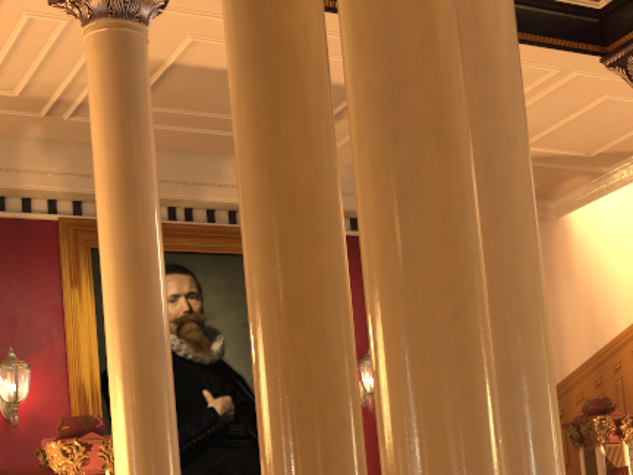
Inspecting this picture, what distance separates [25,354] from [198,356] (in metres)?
1.61

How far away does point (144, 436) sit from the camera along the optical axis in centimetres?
724

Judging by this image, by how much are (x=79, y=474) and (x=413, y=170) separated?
531cm

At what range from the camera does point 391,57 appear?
12.1 ft

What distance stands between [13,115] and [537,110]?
471cm

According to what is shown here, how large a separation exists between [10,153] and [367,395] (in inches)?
163

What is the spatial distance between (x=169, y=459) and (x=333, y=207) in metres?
3.25

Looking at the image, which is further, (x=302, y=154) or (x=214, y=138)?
(x=214, y=138)

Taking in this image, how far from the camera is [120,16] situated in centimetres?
788

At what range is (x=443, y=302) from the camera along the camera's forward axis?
351cm

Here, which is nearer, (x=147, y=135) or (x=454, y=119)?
(x=454, y=119)

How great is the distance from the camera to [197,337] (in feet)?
42.2

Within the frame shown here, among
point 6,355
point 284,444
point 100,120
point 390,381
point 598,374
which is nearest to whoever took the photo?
point 390,381

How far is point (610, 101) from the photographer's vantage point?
12343 mm

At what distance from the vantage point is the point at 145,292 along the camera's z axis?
294 inches

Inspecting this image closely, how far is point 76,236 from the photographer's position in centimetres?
1259

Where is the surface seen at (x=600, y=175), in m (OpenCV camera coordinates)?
(3.24, -0.74, 14.63)

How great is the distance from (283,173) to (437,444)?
1316 millimetres

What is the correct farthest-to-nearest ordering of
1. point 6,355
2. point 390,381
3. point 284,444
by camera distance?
1. point 6,355
2. point 284,444
3. point 390,381

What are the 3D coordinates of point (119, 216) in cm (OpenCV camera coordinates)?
(-109, -10, 757)

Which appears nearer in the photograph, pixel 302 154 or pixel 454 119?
pixel 454 119

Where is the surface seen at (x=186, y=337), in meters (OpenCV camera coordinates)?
(-1.23, 1.00, 12.81)

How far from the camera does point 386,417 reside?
3513mm
